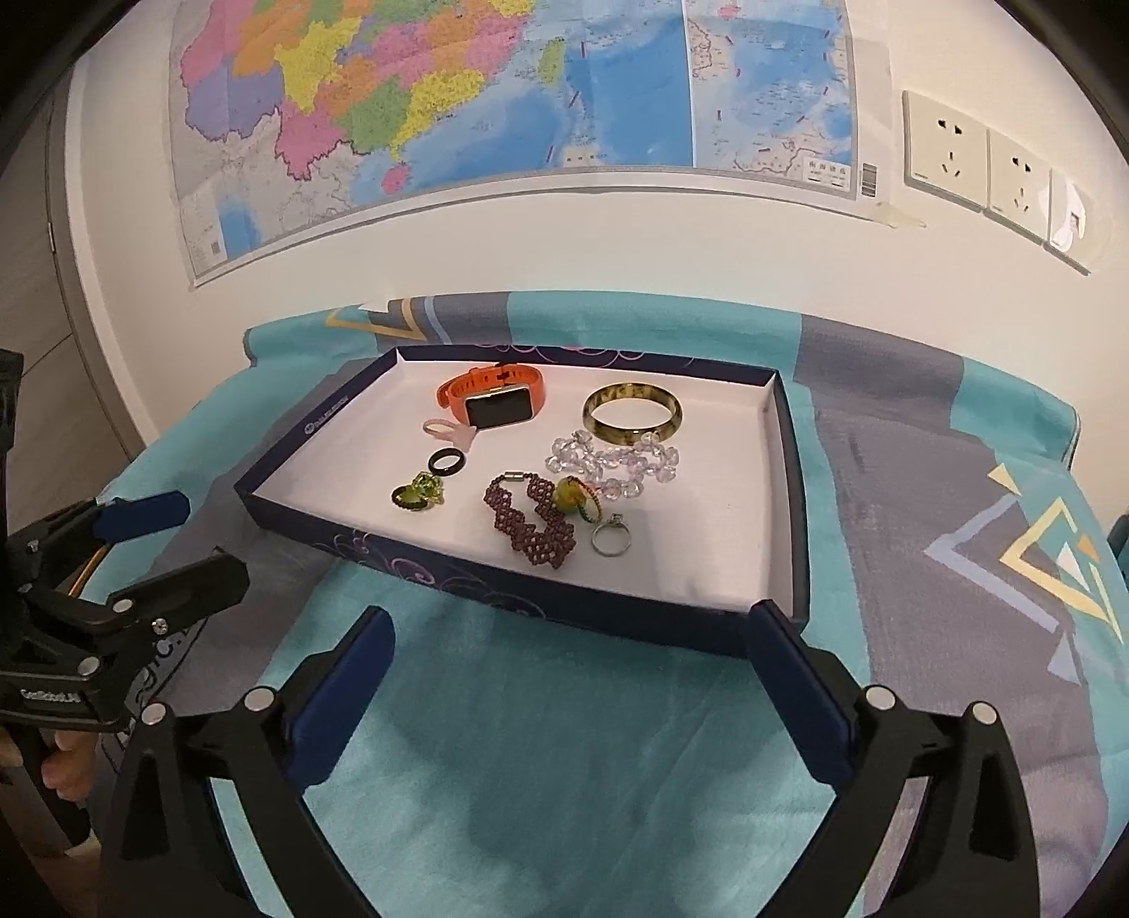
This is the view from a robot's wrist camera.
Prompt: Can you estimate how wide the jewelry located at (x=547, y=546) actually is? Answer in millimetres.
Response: ~29 mm

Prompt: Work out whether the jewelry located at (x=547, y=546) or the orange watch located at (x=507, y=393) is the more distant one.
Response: The orange watch

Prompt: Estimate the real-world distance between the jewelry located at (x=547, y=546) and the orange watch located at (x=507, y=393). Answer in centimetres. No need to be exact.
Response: ~11 cm

